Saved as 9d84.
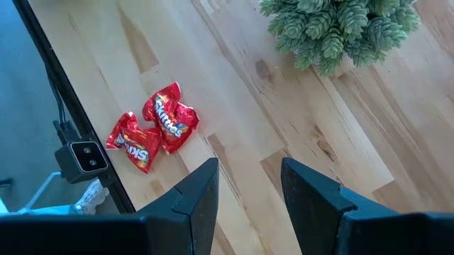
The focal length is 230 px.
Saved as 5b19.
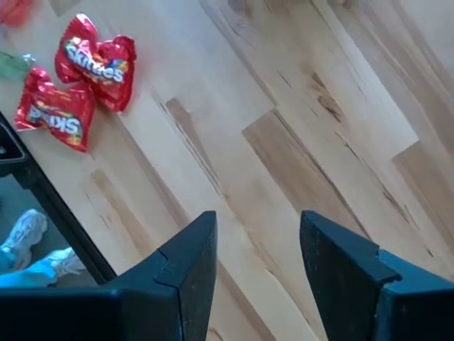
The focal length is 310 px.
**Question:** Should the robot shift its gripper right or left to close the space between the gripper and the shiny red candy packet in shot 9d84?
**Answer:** left

